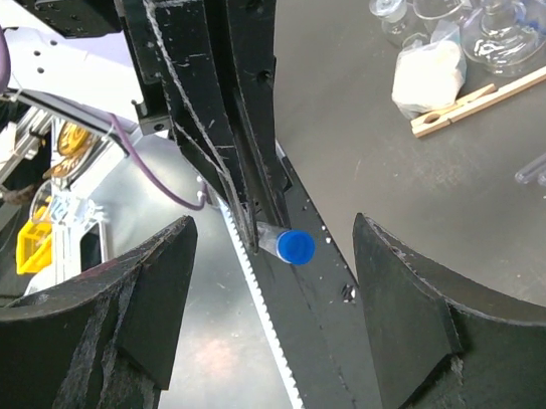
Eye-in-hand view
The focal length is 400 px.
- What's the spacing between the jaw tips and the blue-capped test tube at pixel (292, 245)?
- 0.011 metres
